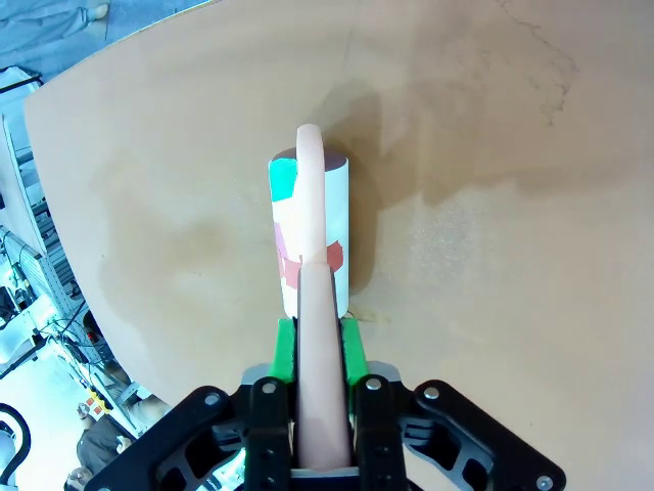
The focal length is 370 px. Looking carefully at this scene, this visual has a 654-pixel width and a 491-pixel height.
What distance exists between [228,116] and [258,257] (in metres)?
0.11

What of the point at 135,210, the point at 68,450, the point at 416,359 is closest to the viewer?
the point at 416,359

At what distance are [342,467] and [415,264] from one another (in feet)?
0.51

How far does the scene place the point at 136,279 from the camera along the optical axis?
1.402 ft

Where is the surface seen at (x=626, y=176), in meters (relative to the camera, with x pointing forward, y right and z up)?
(0.137, 0.147, 0.037)

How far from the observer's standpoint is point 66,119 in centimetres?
34.6

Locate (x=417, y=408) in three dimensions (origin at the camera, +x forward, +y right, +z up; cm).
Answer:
(10.3, 2.7, -4.7)

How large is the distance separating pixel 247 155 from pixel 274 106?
43mm

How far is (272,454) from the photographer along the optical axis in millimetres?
83

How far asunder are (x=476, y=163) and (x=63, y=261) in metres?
1.71

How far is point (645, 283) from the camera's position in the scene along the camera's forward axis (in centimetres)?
15.2

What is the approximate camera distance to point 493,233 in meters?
0.19

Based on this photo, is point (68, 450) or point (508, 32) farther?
point (68, 450)

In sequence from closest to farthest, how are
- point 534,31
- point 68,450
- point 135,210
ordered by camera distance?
point 534,31 < point 135,210 < point 68,450

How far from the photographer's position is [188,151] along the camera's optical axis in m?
0.27

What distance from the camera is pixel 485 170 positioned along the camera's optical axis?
0.17 meters

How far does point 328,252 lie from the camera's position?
0.19 m

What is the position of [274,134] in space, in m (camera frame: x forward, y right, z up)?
(0.225, -0.034, 0.074)

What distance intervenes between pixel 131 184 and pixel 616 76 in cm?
39.4

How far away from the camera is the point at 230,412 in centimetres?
10.2

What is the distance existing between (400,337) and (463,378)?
5.9 cm

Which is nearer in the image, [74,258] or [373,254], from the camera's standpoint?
[373,254]

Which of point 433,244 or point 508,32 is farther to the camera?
point 433,244
